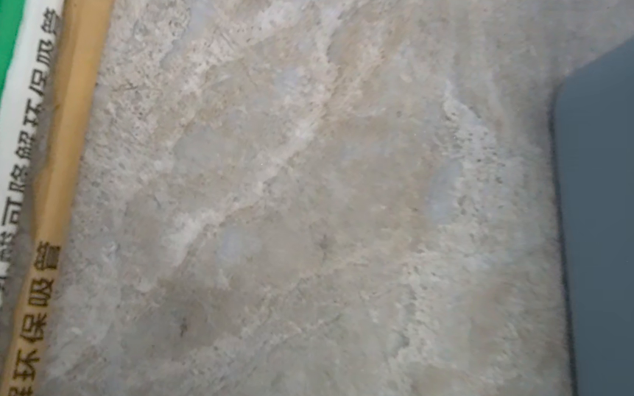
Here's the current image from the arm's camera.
### Say the depth of the spot at pixel (431,35).
Options: 3 inches | 12 inches | 6 inches | 23 inches
6 inches

### Find the depth of the spot at pixel (303,380).
Options: 5 inches | 11 inches | 49 inches | 23 inches
5 inches

### What's the camera depth reading for the spot at pixel (100,64)?
5 inches

### How far does the spot at pixel (132,362) lie from the point of view of this shot?
Options: 2 inches | 17 inches | 9 inches | 5 inches
5 inches

### Would you say the spot at pixel (579,89) sits under 4 inches away from the camera?
Options: Yes | No
No

### What's the range from the camera to the spot at pixel (481,63)?
Options: 7 inches | 12 inches | 37 inches | 21 inches
7 inches

